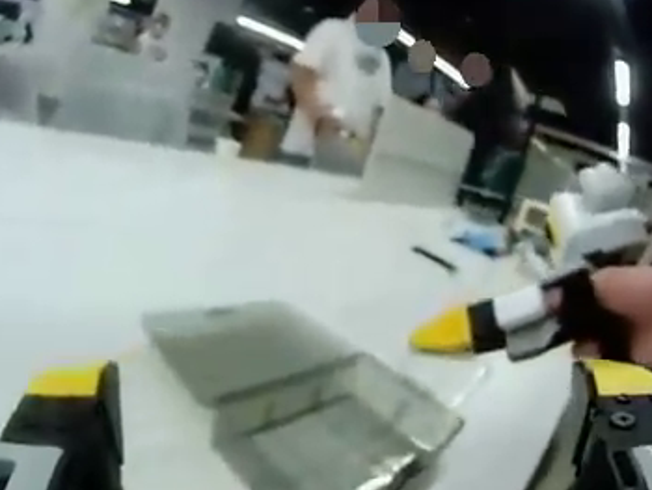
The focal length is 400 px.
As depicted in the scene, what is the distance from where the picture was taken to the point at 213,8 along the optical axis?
426.1 cm

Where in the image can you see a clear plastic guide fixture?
(289, 394)

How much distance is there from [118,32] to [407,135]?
14.961 feet

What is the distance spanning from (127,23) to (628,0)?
5.59 meters

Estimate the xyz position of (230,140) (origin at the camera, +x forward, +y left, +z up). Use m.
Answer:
(1.083, 0.277, 0.293)

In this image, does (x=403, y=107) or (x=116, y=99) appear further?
(x=403, y=107)

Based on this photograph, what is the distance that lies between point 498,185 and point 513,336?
2064 millimetres

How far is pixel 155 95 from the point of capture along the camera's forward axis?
112.1cm

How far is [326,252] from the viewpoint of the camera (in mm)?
718

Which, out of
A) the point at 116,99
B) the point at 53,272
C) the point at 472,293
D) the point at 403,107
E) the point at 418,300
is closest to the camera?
the point at 53,272

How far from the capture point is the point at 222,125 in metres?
3.04

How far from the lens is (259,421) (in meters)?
0.28

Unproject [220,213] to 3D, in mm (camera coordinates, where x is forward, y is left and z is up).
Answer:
(731, 199, 57)

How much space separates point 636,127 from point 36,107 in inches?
255.90

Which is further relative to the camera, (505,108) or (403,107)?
(505,108)

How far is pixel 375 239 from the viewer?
0.91m

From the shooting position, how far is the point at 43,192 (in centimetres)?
51.1

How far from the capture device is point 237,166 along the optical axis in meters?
1.20
